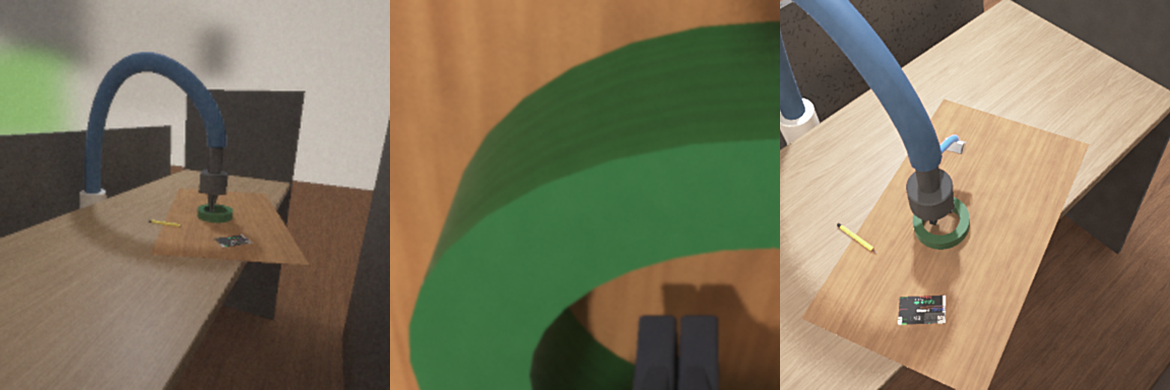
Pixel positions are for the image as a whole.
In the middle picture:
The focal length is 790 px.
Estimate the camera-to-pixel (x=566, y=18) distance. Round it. Its depth is about 11 cm.
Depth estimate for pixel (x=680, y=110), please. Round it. That's 9 cm.
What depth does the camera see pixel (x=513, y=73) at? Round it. 12 cm, roughly.
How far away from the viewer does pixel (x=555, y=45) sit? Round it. I'd say 11 cm.
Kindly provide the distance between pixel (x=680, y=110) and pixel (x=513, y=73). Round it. Around 3 cm, point to point.
